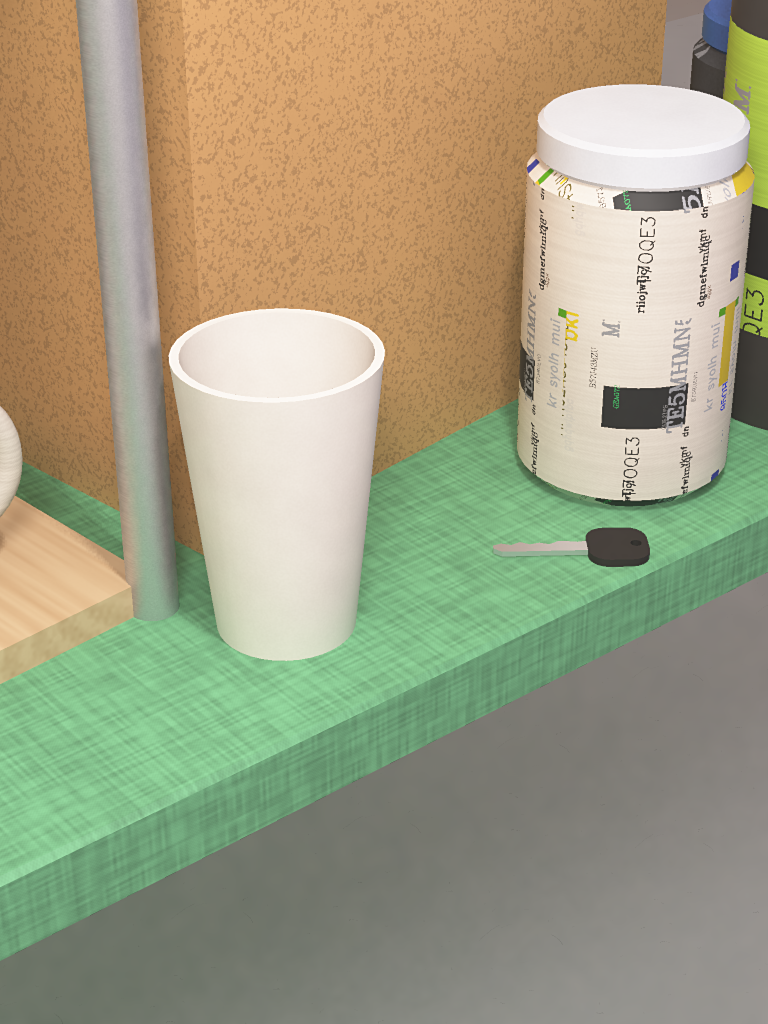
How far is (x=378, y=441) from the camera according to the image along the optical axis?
72.5cm

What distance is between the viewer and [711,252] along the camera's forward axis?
2.160 feet

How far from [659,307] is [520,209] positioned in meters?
0.102

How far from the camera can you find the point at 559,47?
0.725 meters

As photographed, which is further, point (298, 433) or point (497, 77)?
point (497, 77)

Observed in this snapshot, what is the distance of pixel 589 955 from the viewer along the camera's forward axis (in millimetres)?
1383

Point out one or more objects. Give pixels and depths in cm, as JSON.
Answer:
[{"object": "cup", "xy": [280, 471], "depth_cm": 57.9}]

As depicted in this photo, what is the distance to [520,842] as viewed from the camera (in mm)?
1492

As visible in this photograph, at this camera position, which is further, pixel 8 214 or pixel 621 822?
pixel 621 822

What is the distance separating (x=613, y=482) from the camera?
69.8 cm

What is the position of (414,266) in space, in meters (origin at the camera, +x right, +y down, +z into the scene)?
(0.011, -0.091, 0.705)

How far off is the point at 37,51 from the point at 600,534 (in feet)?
0.848

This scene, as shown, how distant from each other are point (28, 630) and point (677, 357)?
246 mm

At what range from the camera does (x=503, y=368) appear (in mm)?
771

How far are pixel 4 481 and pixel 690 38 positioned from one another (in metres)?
1.631

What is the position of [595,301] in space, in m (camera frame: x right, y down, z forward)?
(0.074, -0.074, 0.665)

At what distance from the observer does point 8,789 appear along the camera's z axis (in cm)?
56.6
